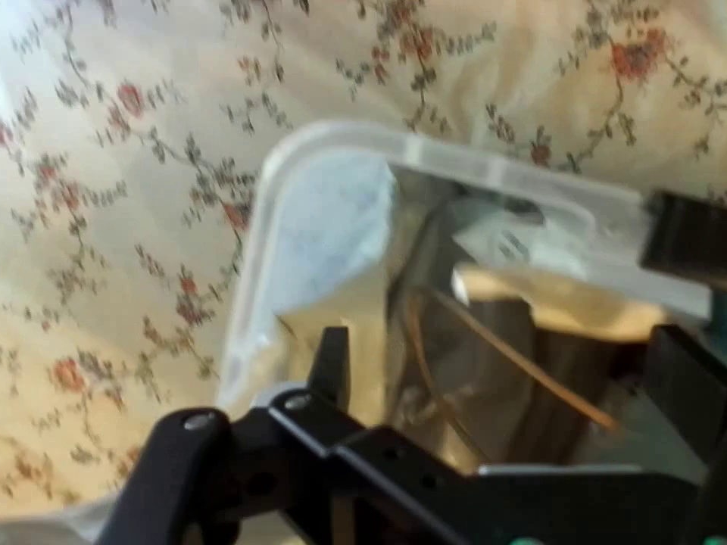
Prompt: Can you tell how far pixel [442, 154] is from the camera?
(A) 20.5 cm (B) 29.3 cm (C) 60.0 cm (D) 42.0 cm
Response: A

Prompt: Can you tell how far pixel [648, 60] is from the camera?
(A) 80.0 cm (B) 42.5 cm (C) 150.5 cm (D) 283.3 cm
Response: B

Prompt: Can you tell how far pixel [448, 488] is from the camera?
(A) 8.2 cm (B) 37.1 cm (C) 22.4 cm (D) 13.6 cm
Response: A

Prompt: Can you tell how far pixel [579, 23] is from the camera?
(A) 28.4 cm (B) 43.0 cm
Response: B

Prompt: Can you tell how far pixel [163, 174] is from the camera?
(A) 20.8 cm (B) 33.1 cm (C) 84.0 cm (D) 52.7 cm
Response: D

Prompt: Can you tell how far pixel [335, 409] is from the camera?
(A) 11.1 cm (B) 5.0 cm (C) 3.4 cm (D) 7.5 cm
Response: A

